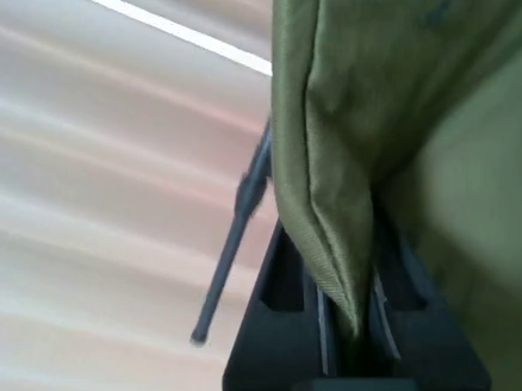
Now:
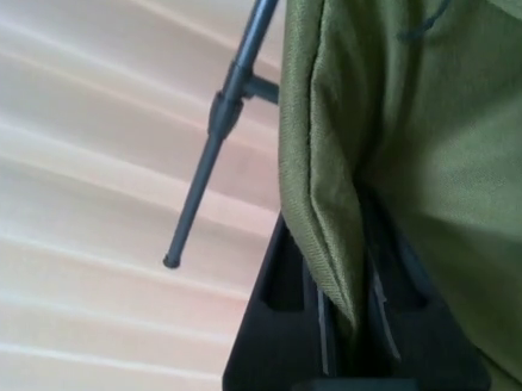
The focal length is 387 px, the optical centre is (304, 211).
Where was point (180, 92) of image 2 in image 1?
[206, 168]
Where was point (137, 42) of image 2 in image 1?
[168, 126]
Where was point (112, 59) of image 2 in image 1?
[145, 142]
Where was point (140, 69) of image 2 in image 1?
[169, 150]
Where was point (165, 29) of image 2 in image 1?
[192, 114]
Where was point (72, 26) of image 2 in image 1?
[110, 116]
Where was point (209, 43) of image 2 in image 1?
[232, 124]
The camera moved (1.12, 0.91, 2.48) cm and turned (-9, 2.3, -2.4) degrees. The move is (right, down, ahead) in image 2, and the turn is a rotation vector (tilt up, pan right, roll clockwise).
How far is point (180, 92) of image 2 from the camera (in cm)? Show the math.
In image 1: (206, 168)
Lens distortion: small
Without the rotation = (206, 168) rotated by (9, -2.3, 2.4) degrees = (189, 99)
Shift in x = 189 - 180 = 9 px, too small to triangulate
Depth by eye: about 72.7 cm
